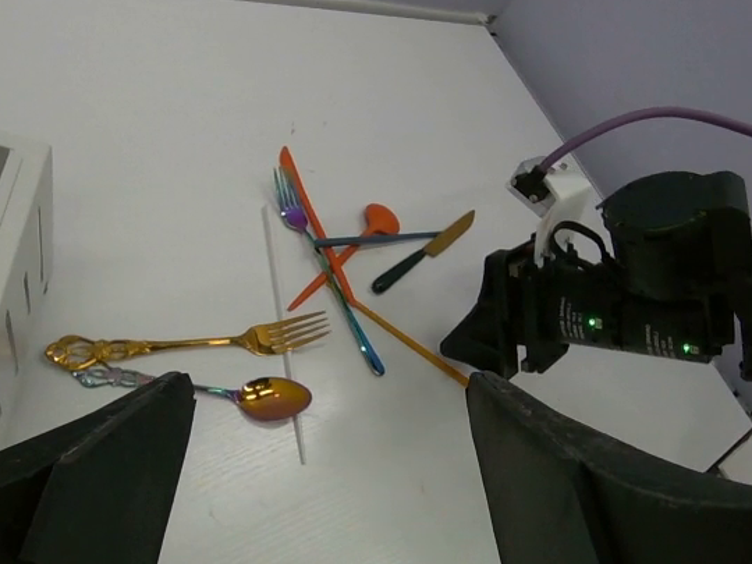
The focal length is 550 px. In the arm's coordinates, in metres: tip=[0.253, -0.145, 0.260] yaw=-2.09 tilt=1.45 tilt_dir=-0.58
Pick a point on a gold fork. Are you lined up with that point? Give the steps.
Gold fork: at (180, 341)
Where the gripper would land if lowered straight down: (175, 534)
Gap right in the picture ≈ -0.018 m
Gap up in the picture ≈ 0.131 m
Picture right, in the arm's axes = (cos(yaw), sin(yaw)) = (cos(-2.09), sin(-2.09)) = (-0.496, -0.868)
Picture up, in the arm's axes = (-sin(yaw), cos(yaw)) = (0.868, -0.496)
Move = gap right × picture right + gap up × picture up = -0.018 × (-0.496, -0.868) + 0.131 × (0.868, -0.496) = (0.123, -0.049) m
New position = tip + move = (0.253, -0.145) + (0.123, -0.049) = (0.376, -0.194) m
Length of the move = √(0.123² + (-0.049)²) = 0.132 m
Lined up (within 0.02 m)? 0.132 ≥ 0.02, so no
